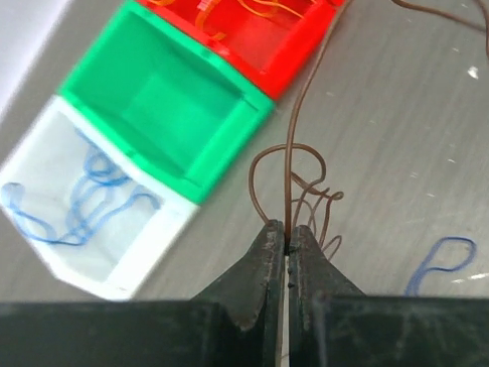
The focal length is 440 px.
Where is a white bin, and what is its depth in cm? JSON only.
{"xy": [55, 177], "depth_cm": 47.9}
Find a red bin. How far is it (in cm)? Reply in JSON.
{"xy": [266, 36], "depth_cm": 46.3}
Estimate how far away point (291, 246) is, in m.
0.118
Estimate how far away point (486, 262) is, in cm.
34.8
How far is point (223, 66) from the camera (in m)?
0.385
